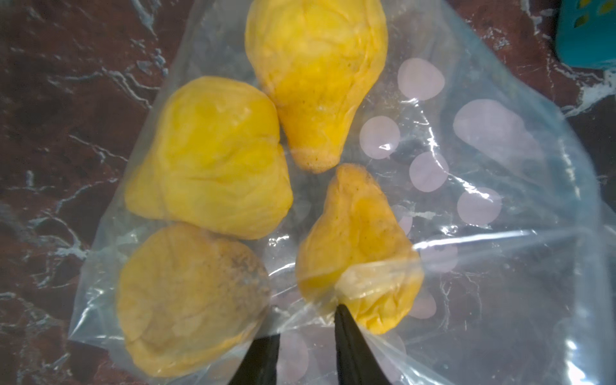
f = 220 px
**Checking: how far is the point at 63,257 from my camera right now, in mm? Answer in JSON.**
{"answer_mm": 138}

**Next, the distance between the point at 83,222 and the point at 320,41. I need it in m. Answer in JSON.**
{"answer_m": 0.17}

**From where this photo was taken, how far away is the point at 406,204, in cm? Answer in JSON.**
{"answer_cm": 16}

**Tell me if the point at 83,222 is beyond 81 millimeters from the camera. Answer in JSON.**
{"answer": true}

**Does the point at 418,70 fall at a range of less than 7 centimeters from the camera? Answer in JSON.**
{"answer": false}

